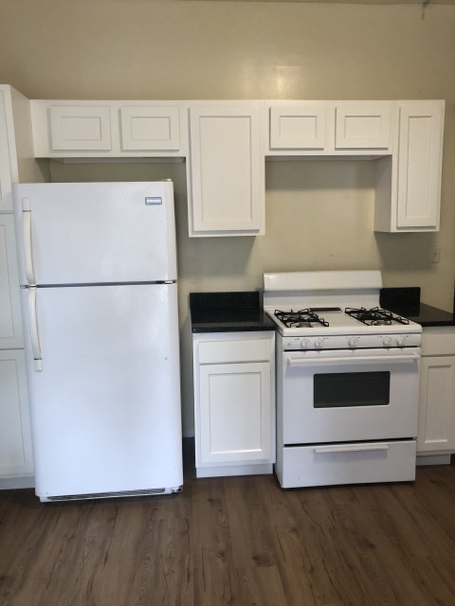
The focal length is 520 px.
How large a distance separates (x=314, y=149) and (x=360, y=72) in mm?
661

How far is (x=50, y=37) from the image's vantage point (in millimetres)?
2941

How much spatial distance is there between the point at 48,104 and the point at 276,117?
3.98 ft

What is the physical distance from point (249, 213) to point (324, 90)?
3.08ft

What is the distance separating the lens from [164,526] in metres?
2.46

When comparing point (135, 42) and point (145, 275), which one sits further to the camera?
point (135, 42)

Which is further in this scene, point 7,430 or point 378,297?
point 378,297

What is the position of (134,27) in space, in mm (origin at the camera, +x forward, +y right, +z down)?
(2965, -537, -1583)

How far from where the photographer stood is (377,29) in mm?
3064

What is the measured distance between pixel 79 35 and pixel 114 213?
1258mm

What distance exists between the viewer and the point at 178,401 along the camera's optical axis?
263cm

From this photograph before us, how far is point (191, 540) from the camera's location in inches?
92.7

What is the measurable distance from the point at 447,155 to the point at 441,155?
324 millimetres

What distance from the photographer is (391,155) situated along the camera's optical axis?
2.93m

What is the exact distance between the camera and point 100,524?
2.51m

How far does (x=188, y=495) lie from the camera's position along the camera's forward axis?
9.00 feet

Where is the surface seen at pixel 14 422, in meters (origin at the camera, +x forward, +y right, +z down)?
(2.71, -1.12, 0.63)

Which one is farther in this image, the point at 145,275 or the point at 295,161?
the point at 295,161

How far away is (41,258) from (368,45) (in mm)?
2266

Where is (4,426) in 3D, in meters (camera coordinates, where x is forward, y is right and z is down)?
(2.71, -1.17, 0.65)

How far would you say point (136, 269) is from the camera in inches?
97.9
